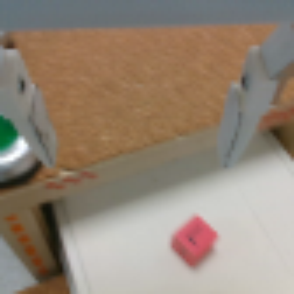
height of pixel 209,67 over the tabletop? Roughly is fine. It's 0mm up.
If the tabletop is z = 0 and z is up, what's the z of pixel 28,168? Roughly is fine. It's 16mm up.
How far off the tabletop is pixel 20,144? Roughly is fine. It's 34mm up.
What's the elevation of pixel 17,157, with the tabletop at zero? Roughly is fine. Its height is 30mm.
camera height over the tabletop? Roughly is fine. The camera is at 292mm.
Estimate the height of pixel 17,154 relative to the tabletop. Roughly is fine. It's 31mm up.
